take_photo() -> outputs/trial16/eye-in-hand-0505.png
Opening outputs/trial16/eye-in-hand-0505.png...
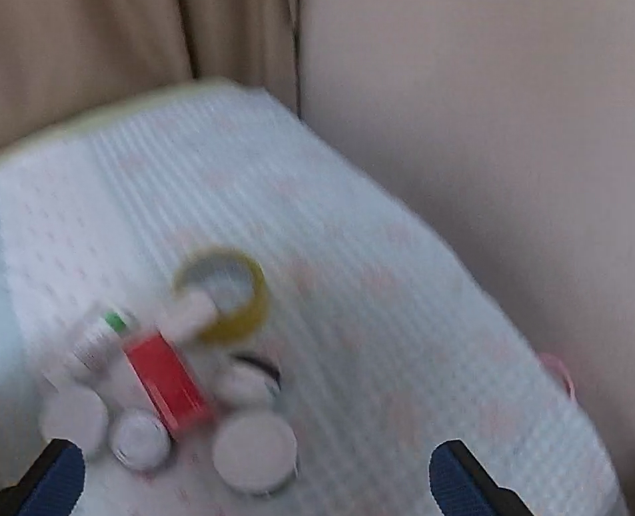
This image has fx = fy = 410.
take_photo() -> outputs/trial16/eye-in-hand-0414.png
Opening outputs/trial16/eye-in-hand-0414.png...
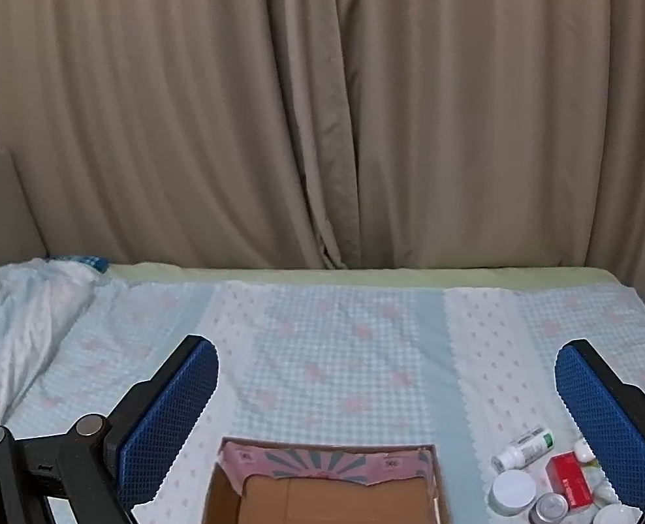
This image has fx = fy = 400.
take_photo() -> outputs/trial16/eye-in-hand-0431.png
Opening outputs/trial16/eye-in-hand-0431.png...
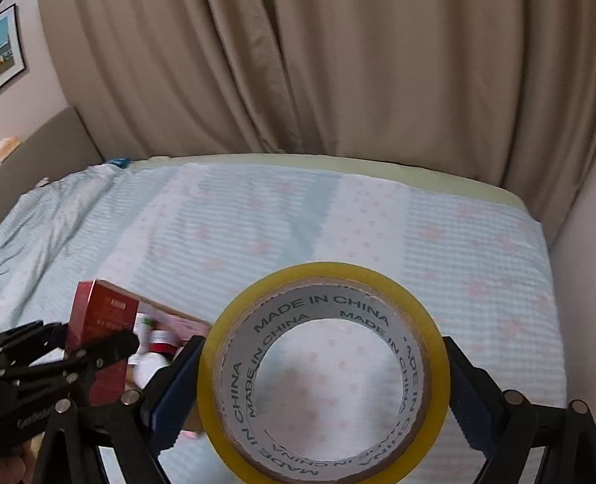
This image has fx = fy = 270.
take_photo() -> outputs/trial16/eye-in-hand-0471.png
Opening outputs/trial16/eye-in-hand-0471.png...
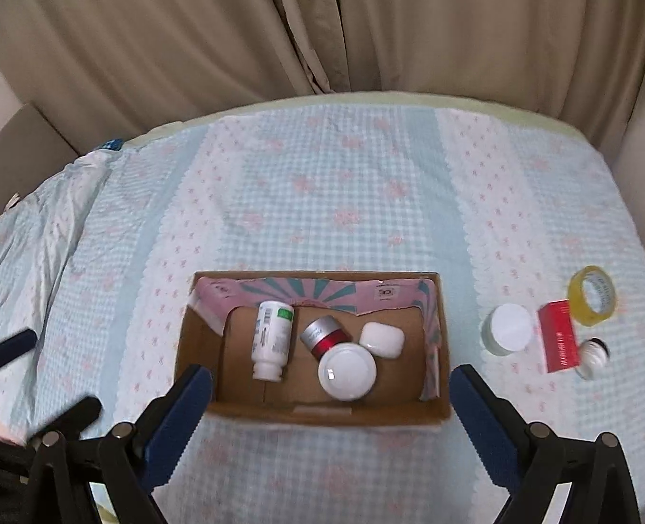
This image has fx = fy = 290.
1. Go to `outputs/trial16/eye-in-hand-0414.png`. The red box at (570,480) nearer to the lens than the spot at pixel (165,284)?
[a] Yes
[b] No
[a] Yes
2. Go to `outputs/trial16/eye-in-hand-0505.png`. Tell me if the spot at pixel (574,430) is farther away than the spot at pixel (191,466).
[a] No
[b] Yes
[b] Yes
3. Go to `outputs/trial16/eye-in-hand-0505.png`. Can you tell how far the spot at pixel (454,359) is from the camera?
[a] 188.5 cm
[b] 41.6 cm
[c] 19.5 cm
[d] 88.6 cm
[b] 41.6 cm
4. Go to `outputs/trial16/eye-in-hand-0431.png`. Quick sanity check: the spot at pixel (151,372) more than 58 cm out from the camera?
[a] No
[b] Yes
[a] No
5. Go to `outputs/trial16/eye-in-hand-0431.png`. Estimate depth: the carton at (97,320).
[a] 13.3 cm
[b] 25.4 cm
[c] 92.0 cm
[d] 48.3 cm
[a] 13.3 cm
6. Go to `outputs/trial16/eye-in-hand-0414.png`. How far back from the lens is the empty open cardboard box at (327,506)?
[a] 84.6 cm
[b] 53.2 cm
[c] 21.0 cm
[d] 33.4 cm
[b] 53.2 cm
